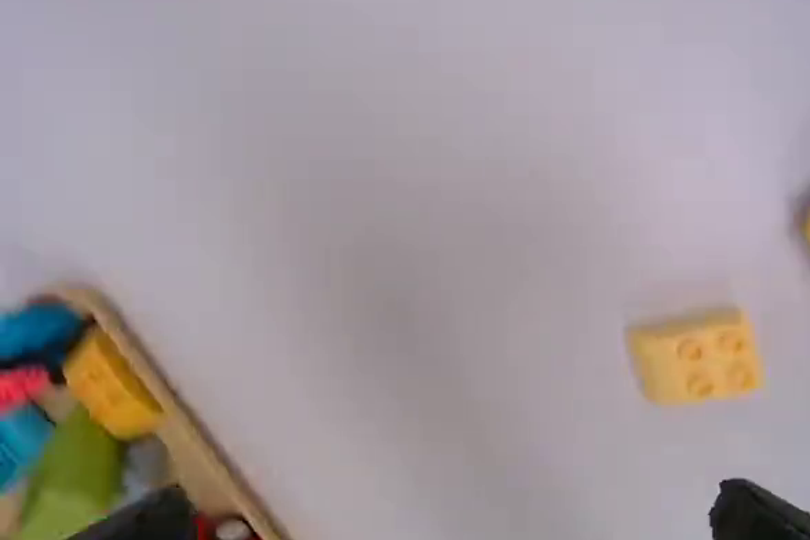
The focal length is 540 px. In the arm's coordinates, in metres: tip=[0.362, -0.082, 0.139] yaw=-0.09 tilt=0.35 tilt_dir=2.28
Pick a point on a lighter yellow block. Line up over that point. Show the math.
Lighter yellow block: at (696, 358)
Where the gripper would land: (543, 315)
Error right in the picture: about 0.065 m
Error up in the picture: about -0.012 m
Picture right, in the arm's axes = (cos(yaw), sin(yaw)) = (cos(-0.09), sin(-0.09)) = (0.996, -0.090)
Picture up, in the arm's axes = (-sin(yaw), cos(yaw)) = (0.090, 0.996)
Move = error right * picture right + error up * picture up = 0.065 * (0.996, -0.090) + (-0.012) * (0.090, 0.996) = (0.064, -0.018) m
Target = tip + move = (0.362, -0.082) + (0.064, -0.018) = (0.426, -0.100) m
Length of the move = sqrt(0.064^2 + (-0.018)^2) = 0.066 m
Already lined up (within 0.02 m)? 0.066 >= 0.02, so no
